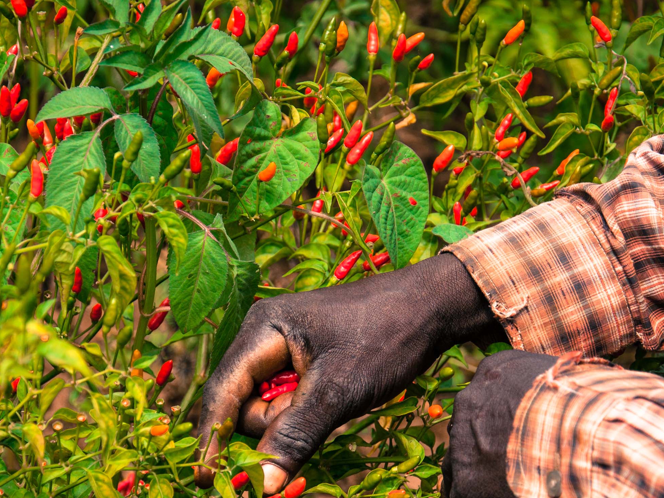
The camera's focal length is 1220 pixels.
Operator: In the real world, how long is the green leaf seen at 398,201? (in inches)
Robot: It measures roughly 3.0 inches.
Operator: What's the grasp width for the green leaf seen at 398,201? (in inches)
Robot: Something like 1.5 inches.
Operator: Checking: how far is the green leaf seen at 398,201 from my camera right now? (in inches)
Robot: The depth is 29.0 inches.
